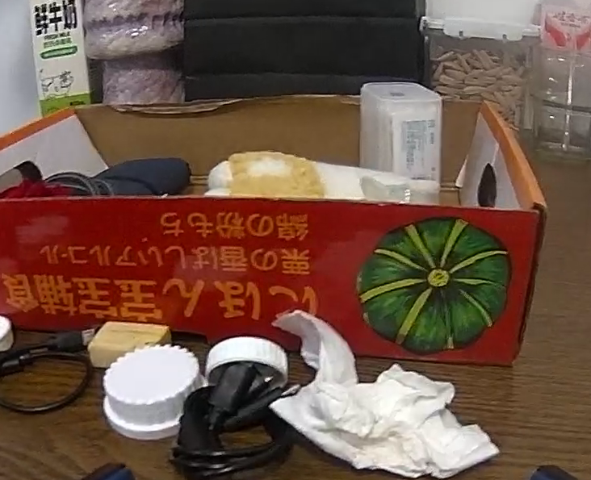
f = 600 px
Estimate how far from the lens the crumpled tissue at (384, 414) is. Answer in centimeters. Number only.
19.2

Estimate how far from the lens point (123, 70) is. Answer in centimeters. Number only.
68.4

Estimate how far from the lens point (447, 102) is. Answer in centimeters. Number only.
42.4

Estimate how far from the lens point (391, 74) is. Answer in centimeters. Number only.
60.0

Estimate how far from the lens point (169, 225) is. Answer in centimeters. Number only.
24.2

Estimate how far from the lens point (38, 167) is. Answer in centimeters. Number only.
41.9

